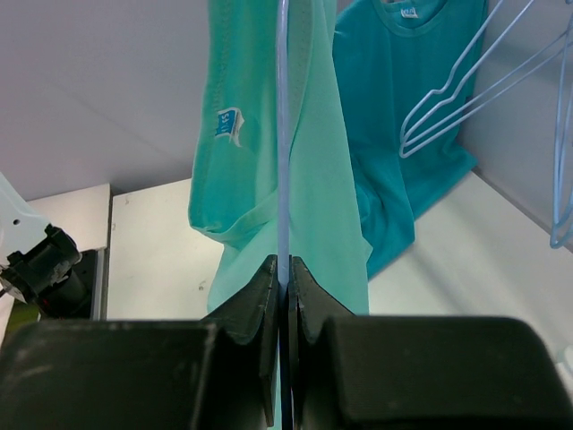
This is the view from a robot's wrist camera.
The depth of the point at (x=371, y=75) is 57.1 cm.
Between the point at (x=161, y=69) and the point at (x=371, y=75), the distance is 36.1 cm.
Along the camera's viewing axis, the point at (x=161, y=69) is 61.7 cm out.
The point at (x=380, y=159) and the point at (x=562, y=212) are 31.1 cm apart.
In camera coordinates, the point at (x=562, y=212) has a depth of 58.0 cm.
